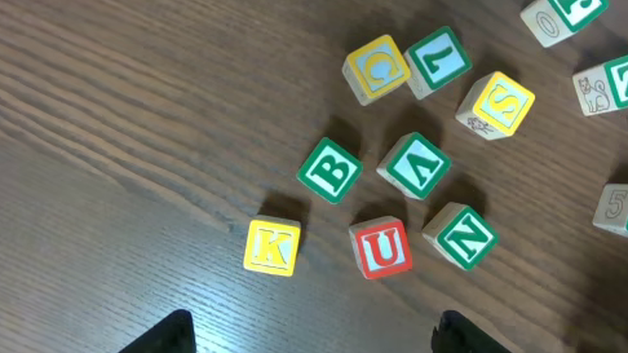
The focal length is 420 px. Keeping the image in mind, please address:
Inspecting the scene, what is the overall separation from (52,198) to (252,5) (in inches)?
7.20

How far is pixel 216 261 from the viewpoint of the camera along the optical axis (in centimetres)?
27.7

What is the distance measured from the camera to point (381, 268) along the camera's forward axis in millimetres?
251

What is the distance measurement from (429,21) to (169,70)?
0.17 metres

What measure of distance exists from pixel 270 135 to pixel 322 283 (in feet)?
0.34

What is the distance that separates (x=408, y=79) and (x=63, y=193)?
0.781 ft

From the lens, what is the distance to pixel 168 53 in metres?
0.28

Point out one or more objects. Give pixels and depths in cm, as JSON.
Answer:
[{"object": "table", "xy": [52, 148], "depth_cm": 27.3}, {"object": "lettered blocks", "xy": [385, 250], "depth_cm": 25.1}]

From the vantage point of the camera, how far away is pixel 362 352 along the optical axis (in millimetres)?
281

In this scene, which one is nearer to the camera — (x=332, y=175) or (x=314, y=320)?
(x=332, y=175)

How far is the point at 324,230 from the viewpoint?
0.28m

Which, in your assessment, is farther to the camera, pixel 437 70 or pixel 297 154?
pixel 297 154

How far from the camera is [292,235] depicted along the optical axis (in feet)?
0.81

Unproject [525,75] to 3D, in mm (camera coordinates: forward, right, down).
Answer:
(285, 143, -68)

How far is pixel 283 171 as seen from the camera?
0.28m

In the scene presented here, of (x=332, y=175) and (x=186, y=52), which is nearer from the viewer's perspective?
(x=332, y=175)

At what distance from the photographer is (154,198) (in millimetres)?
276

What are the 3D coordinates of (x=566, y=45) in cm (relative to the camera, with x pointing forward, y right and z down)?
(28.6, 17.2, -8.9)
